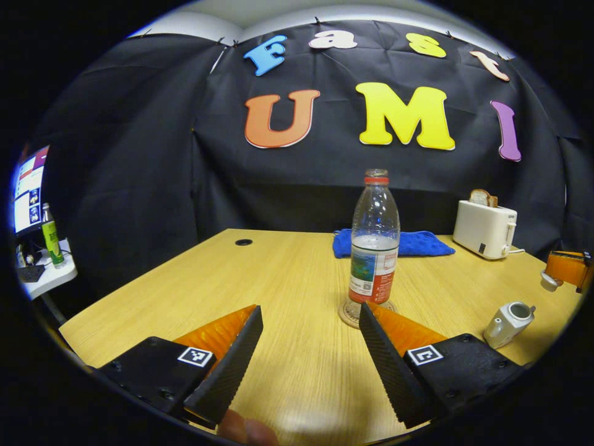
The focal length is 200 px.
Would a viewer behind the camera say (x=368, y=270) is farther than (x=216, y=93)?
No

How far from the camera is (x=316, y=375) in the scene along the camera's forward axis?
136mm

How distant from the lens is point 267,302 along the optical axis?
276 millimetres

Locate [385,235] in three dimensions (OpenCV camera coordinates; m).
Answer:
(0.102, 0.015, 0.210)

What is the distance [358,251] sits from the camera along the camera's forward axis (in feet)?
0.740

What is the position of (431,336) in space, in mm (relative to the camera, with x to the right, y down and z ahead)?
(76, 75, 76)

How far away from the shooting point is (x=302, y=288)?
12.42 inches

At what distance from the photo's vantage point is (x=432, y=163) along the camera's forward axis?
1.801 ft

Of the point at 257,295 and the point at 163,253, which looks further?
the point at 163,253

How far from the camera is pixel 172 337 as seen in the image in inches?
7.05

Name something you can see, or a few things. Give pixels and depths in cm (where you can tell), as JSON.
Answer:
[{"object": "round coaster", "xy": [352, 314], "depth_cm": 22.9}, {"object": "small white lid", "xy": [547, 282]}, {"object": "green bottle", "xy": [49, 235]}, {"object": "white toaster", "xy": [486, 229]}, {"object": "white teapot", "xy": [507, 322]}, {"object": "clear water bottle", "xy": [374, 241]}]

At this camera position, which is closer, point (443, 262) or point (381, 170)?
point (381, 170)

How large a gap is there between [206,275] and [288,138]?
0.556m

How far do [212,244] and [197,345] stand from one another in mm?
508

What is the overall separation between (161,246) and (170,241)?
0.152 ft

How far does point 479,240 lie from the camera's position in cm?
36.8

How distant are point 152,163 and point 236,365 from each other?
2.726 ft

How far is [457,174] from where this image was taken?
1.749 ft
